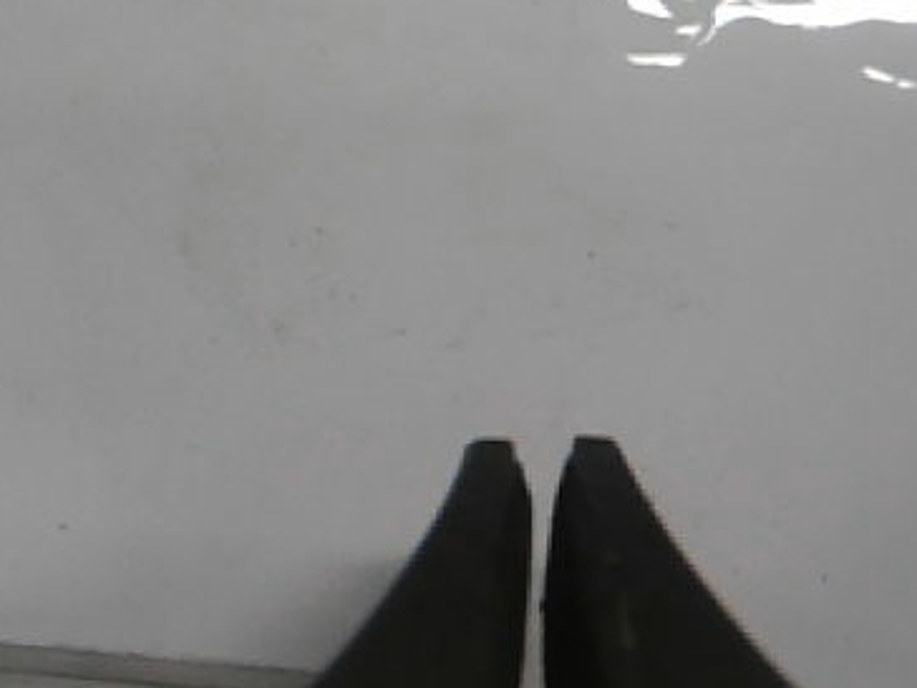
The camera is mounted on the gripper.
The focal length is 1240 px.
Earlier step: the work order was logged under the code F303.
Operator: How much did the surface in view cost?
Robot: Can't tell from the photo.
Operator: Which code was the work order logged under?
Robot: The work order was logged under the code F303.
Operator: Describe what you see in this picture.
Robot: Two dark, tapered gripper fingers reach in from the bottom over a pale grey surface with faint smudges and specks, and there are bright white patches at the top right.
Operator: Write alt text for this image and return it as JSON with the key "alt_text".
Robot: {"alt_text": "Two dark gripper fingers in front of a plain, lightly marked grey surface"}
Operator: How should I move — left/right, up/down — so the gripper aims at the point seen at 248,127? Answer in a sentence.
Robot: Go 3.7 cm left and 2.3 cm up.
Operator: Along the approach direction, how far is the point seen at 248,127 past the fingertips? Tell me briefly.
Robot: Around 5.1 cm to go.
